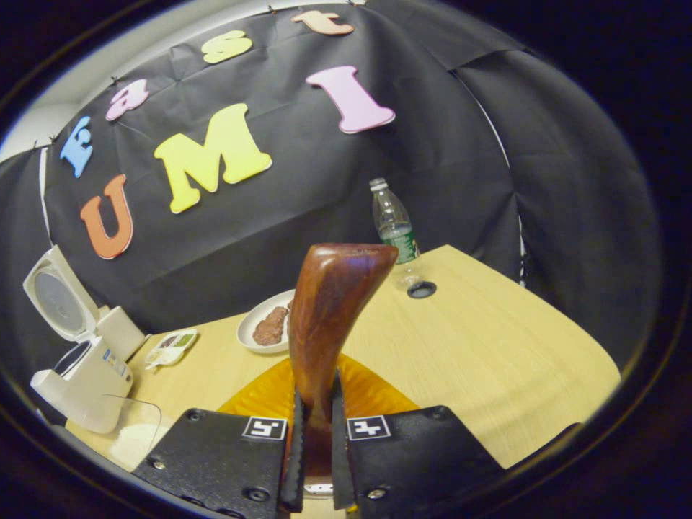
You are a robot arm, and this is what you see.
Say the depth of the wooden spoon located at (x=327, y=316).
a: 3.9 cm b: 7.2 cm c: 2.1 cm
Answer:
b
Next: the surface at (x=224, y=140) or the plastic bottle located at (x=393, y=224), which is closer to the camera?
a: the plastic bottle located at (x=393, y=224) b: the surface at (x=224, y=140)
Answer:
a
What's the additional depth of the surface at (x=311, y=225) compared with the surface at (x=434, y=313)?
a: 26.3 cm b: 6.7 cm c: 52.1 cm d: 13.3 cm
Answer:
a
quick q: the surface at (x=259, y=224) under 120 cm from the cam?
a: Yes b: No
Answer:
a
The surface at (x=219, y=245) — depth?
a: 59.2 cm b: 124.3 cm
Answer:
a
Q: distance between the surface at (x=311, y=225) and the plastic bottle located at (x=393, y=224)?
a: 27.8 cm b: 17.2 cm
Answer:
a
